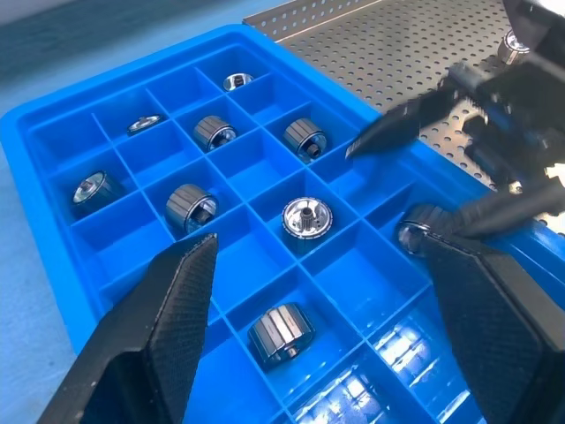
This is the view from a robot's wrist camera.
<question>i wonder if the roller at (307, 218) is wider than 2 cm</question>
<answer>yes</answer>
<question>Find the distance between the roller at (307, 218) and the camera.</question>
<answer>about 9.0 in</answer>
